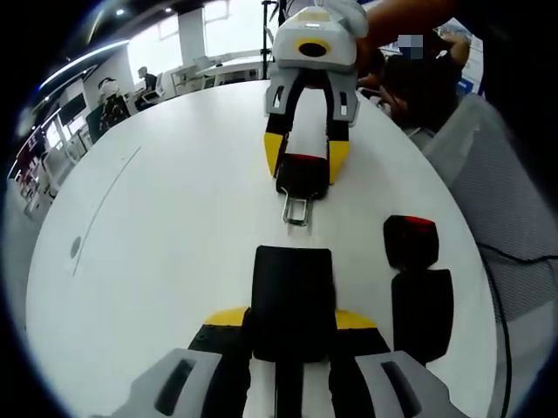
Say how much deeper pixel (x=322, y=117) sits than pixel (x=334, y=165). (Unit: millimeters) roughly 128 mm
pixel (x=235, y=239) further from lens than pixel (x=326, y=192) no
Now find how far pixel (x=166, y=190) is from pixel (x=235, y=239). (Unit: millimeters) roughly 124 mm
Can you tell how far pixel (x=166, y=190) is from the camera (millimeters)? roughly 195 mm
Pixel (x=411, y=178) and pixel (x=311, y=112): which one is nearer to the camera? pixel (x=411, y=178)
Work out how far pixel (x=326, y=192) is from pixel (x=311, y=112). (Unit: millimeters) roughly 231 mm
